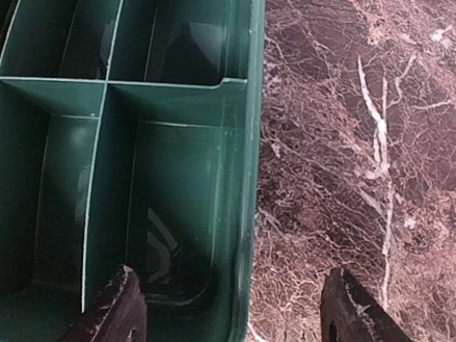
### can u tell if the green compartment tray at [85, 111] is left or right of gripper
left

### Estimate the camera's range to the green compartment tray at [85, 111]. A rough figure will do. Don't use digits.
nineteen centimetres

